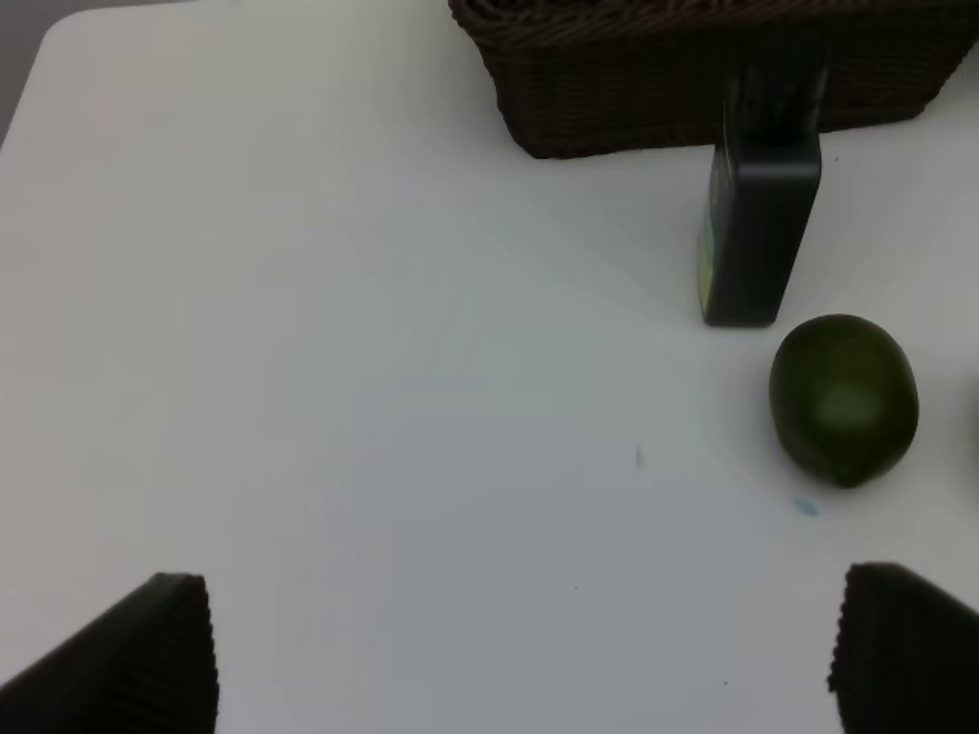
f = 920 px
Find the left/right offset of the dark brown basket located at (x=597, y=77) relative to the tips of the gripper.
A. right 48mm
B. left 48mm
Answer: A. right 48mm
Q: lateral offset of the dark green bottle located at (x=767, y=175) from the end effector's fingertips.
A. right 104mm
B. left 104mm
Answer: A. right 104mm
In the left-right direction, how far is the green fruit located at (x=842, y=389) from the fingers?
A. left 134mm
B. right 134mm
Answer: B. right 134mm
To have my jaws aim straight at the dark brown basket located at (x=597, y=77), which way in my camera view: up or down?
A. down
B. up
Answer: B. up
how much further forward from the fingertips to the dark brown basket located at (x=597, y=77)
A. 179mm
B. 380mm
Answer: B. 380mm
What is the remaining forward travel for the fingers to reach the green fruit located at (x=842, y=389)?
A. 498mm
B. 235mm
C. 1051mm
D. 2221mm
Answer: B. 235mm
